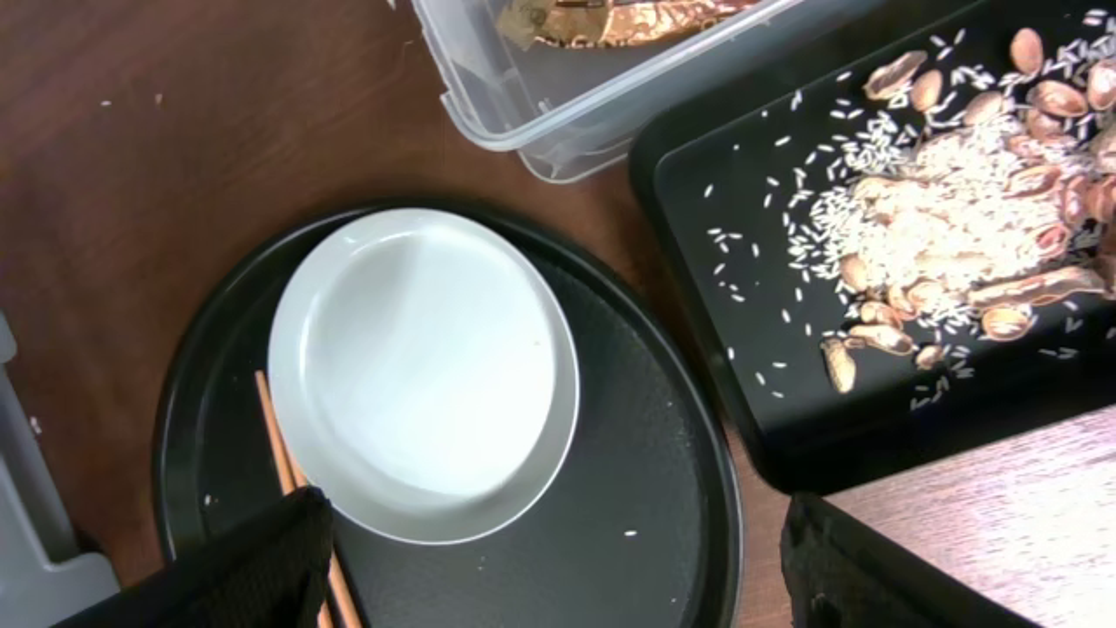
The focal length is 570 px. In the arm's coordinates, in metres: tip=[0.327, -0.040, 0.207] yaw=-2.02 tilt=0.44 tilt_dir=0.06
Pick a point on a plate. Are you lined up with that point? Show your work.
Plate: pixel (424, 370)
Spot straight below the gripper: (643, 360)
Error right in the picture ≈ -0.126 m
Error up in the picture ≈ -0.011 m
Picture right, in the arm's axes = (cos(yaw), sin(yaw)) = (cos(-2.02), sin(-2.02)) = (-0.434, -0.901)
Picture up, in the arm's axes = (-sin(yaw), cos(yaw)) = (0.901, -0.434)
Move = error right * picture right + error up * picture up = -0.126 * (-0.434, -0.901) + (-0.011) * (0.901, -0.434) = (0.045, 0.118) m
New position = tip + move = (0.327, -0.040) + (0.045, 0.118) = (0.372, 0.078) m
Distance to move = sqrt(0.045^2 + 0.118^2) = 0.126 m
Lined up (within 0.02 m)? 0.126 >= 0.02, so no
